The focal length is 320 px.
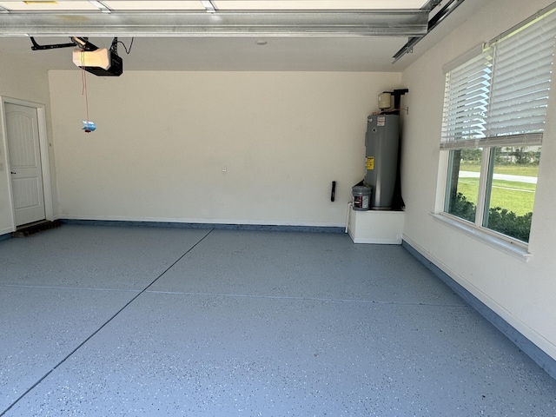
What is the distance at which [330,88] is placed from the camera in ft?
17.5

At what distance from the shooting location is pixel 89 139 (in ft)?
18.8

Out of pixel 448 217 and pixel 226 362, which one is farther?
pixel 448 217

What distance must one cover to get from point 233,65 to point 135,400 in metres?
4.68

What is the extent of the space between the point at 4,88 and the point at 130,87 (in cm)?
172

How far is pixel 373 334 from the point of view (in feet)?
7.89

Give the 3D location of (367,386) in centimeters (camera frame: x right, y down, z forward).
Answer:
(52, 103, 186)

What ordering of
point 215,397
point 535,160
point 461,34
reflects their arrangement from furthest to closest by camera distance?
point 461,34 → point 535,160 → point 215,397

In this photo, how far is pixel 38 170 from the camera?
5.59 m

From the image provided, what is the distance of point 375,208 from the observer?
4.95m

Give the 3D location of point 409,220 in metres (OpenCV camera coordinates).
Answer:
(1.89, 0.17, 4.61)

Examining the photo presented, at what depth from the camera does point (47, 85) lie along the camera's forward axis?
5559 mm

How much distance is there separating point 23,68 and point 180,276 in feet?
14.6

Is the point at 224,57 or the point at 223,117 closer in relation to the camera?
the point at 224,57

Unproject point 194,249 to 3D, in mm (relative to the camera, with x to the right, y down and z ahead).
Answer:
(-1178, 580, 4520)

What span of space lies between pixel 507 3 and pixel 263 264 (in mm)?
3350

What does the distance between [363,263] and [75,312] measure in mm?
3064

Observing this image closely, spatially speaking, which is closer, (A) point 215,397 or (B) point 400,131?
(A) point 215,397

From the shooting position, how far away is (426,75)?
4164 millimetres

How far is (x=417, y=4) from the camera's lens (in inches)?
96.7

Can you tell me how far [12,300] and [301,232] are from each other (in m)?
3.96

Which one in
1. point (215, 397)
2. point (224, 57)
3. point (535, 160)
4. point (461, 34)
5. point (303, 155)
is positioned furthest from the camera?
point (303, 155)

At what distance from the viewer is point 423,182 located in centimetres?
413
